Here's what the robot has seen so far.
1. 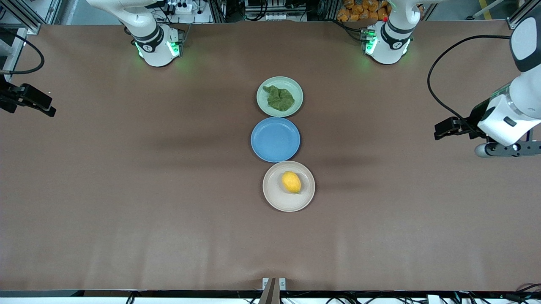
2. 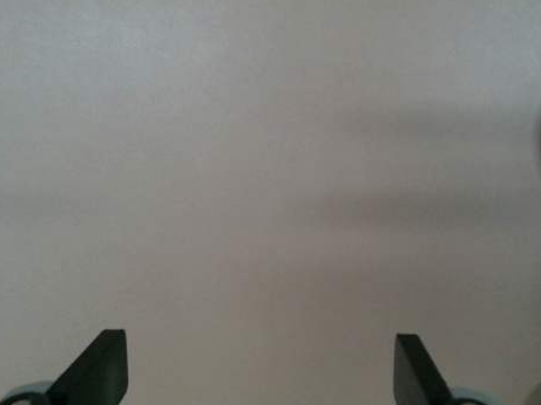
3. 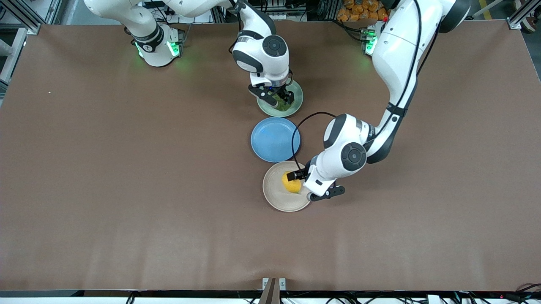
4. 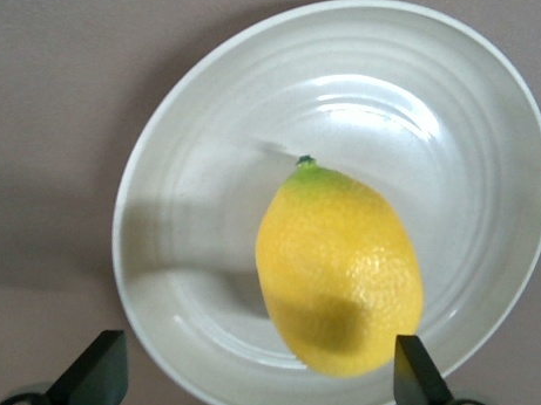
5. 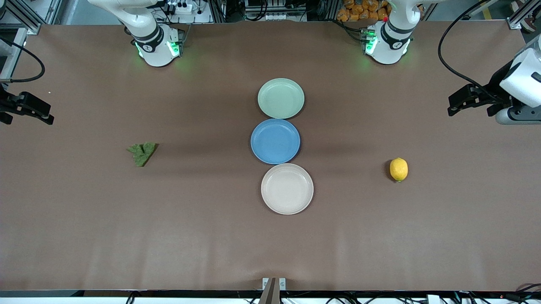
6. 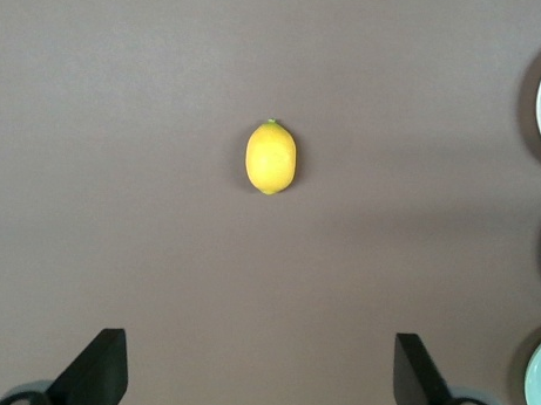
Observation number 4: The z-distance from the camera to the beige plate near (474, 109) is 19.7 centimetres.
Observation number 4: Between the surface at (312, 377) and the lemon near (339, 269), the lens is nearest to the lemon near (339, 269).
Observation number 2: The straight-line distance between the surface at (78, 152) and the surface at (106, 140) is 3.6 centimetres.
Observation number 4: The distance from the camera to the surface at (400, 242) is 16.4 centimetres.
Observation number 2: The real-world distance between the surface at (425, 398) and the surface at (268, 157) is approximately 41.5 centimetres.
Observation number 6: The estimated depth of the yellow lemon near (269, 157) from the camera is 54.2 centimetres.
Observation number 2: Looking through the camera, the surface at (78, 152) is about 52.2 centimetres away.
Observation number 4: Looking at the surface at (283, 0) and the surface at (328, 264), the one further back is the surface at (283, 0).
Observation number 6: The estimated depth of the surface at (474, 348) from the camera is 64.7 centimetres.
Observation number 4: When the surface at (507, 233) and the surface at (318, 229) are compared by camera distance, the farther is the surface at (507, 233).
